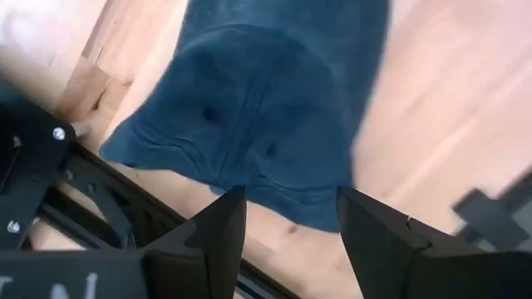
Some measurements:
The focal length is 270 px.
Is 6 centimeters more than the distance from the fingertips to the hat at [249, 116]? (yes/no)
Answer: No.
